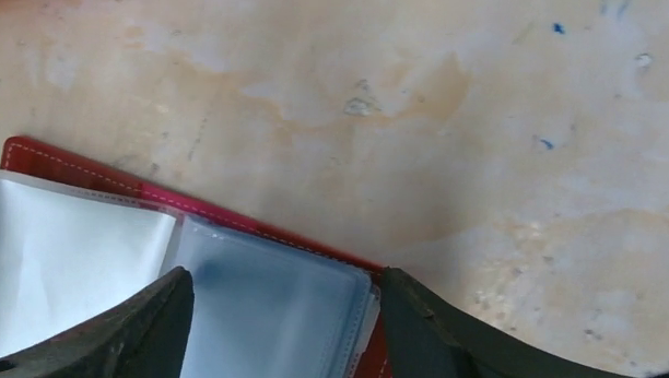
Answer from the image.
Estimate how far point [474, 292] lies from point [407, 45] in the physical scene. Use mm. Roughly 81 millimetres in a straight line.
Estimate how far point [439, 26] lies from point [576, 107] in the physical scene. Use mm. Roughly 48 millimetres in a straight line.
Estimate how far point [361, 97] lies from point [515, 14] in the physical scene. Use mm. Roughly 52 millimetres in a straight line.
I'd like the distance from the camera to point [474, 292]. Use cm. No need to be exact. 15 centimetres.
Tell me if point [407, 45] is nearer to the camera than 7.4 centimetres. no
